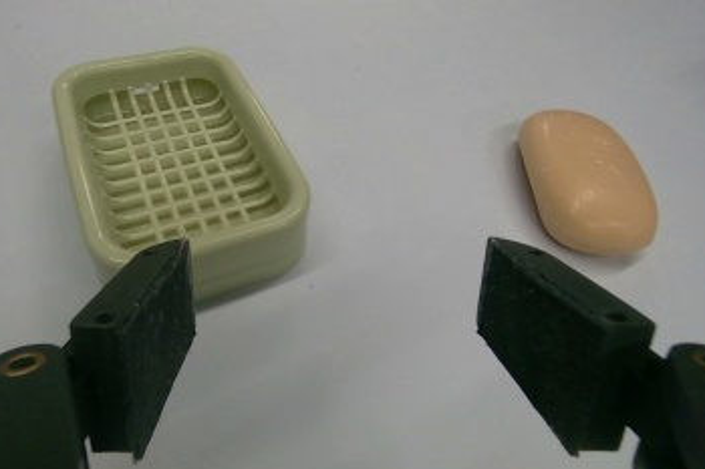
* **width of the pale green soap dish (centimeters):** 8
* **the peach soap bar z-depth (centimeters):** 20
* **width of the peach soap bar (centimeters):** 6
